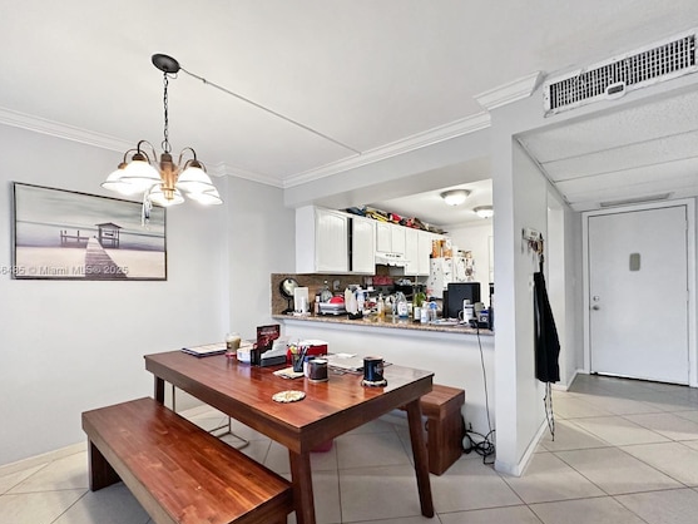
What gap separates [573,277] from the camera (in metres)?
4.19

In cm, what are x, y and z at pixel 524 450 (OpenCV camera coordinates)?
(118, 127, 216)

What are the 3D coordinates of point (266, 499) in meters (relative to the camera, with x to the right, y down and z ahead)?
(-0.30, 0.87, 1.24)

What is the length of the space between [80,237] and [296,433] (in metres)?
2.51

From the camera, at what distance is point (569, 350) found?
148 inches

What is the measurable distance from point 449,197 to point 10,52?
12.0 ft

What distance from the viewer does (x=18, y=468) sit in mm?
2376

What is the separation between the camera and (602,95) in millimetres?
1714

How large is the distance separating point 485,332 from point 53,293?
10.2ft

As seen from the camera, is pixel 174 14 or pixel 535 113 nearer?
pixel 174 14

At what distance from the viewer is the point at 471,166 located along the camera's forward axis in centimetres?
251

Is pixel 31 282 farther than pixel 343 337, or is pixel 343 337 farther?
pixel 343 337

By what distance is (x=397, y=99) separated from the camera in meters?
2.17

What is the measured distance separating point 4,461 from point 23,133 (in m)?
2.22

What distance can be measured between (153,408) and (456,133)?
2750 millimetres

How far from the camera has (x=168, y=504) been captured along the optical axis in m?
1.21

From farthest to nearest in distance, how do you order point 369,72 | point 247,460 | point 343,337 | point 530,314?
1. point 343,337
2. point 530,314
3. point 369,72
4. point 247,460

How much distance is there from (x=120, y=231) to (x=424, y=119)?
2.57 meters

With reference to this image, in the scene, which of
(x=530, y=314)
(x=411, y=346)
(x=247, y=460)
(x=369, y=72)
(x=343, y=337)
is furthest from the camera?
(x=343, y=337)

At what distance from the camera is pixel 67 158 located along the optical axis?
8.86 ft

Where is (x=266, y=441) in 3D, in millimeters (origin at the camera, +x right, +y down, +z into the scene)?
(-632, 1406, 2645)

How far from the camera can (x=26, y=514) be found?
1.93 meters

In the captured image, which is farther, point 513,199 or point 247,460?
point 513,199
